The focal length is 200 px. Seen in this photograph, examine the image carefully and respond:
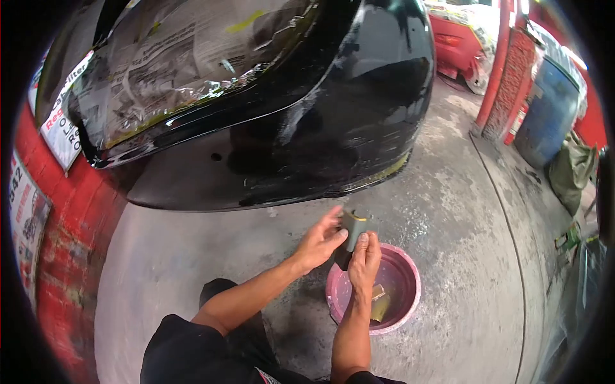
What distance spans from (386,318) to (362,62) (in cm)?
64.6

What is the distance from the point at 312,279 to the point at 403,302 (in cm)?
37.7

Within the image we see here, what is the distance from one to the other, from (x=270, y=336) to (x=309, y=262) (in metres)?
0.546

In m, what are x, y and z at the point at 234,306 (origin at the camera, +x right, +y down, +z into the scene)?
(-0.138, 0.195, 0.289)

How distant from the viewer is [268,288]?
0.317m

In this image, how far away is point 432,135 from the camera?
114.6cm

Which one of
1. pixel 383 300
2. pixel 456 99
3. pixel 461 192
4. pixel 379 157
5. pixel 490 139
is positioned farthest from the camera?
pixel 456 99

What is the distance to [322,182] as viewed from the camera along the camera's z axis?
46.7 centimetres

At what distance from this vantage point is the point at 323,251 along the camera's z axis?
0.331 metres

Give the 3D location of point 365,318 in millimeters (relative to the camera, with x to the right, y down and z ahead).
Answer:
(109, 249, 336)

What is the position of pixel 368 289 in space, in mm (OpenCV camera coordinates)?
(110, 183, 345)

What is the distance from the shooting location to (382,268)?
0.598 meters

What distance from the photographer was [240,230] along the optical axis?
885 millimetres

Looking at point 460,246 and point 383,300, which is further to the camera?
point 460,246

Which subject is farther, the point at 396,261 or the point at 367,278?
the point at 396,261

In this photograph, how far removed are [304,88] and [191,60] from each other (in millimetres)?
239

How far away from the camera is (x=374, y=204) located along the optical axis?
2.949 ft

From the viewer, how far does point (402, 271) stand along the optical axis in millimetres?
545

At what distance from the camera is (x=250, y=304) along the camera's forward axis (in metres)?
0.303

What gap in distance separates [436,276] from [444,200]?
1.382ft

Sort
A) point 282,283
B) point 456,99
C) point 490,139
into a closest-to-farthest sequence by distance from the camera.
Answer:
1. point 282,283
2. point 490,139
3. point 456,99

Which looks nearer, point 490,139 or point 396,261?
point 396,261

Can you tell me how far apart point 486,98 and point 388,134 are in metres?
1.357
